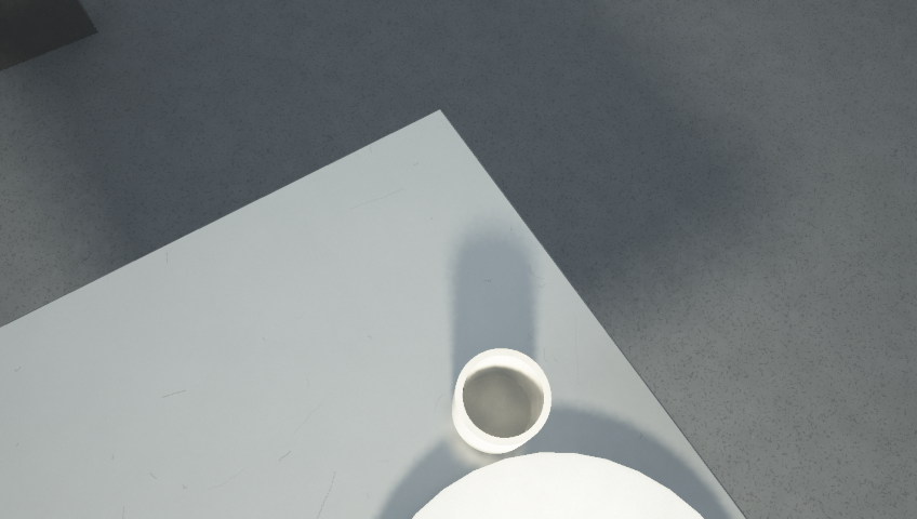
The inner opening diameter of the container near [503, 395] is 2 in.
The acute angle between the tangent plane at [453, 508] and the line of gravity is 76 degrees.
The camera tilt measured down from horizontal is 67 degrees.
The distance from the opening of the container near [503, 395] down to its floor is 2 in.
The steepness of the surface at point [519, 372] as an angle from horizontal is 90 degrees.
